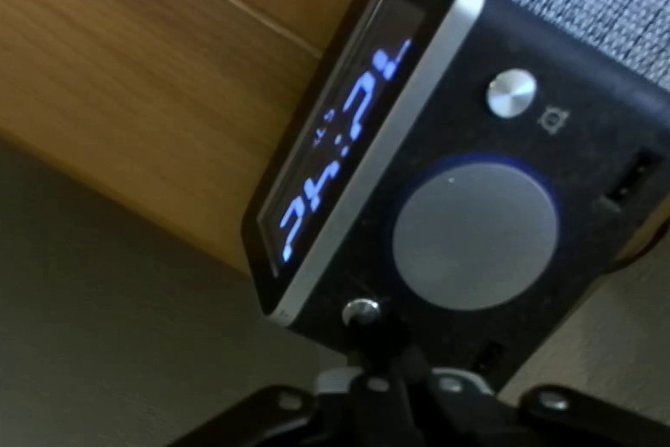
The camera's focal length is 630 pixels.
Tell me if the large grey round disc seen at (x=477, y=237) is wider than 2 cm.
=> yes
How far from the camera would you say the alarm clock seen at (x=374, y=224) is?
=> 15.8 cm
